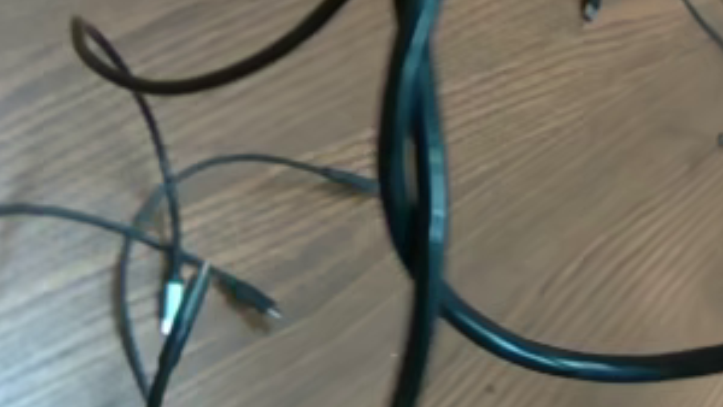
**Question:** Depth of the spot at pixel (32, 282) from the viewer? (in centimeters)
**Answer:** 41.3 cm

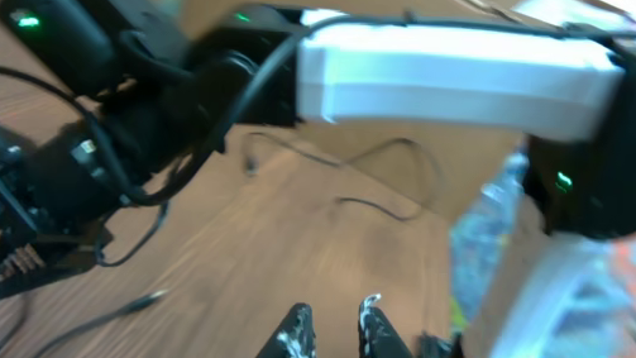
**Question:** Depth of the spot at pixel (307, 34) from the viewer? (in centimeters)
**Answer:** 22.9 cm

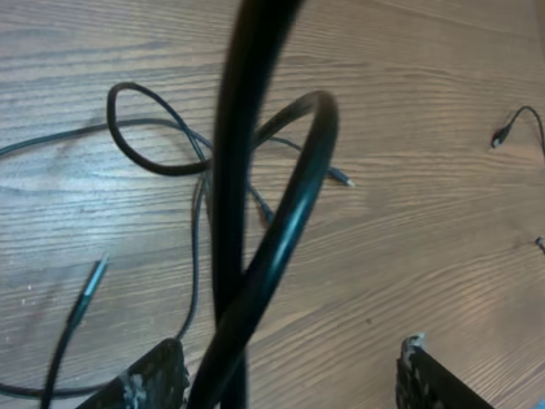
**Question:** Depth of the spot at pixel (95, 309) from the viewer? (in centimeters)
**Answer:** 34.9 cm

